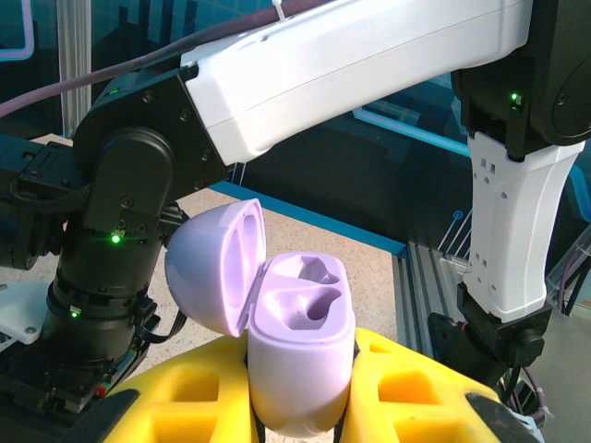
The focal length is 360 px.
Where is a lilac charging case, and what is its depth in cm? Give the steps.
Position in the image: (290, 299)
Opposite edges: (207, 211), (345, 403)
Size in pixels = √((345 - 207)² + (403 - 211)²) = 236 px
Physical size ≈ 4.8 cm
Depth = focal length × physical size / size in pixels = 360 × 4.8 / 236 = 7.3 cm
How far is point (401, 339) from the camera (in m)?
0.49
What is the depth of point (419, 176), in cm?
67.0
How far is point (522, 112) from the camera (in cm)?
22.3
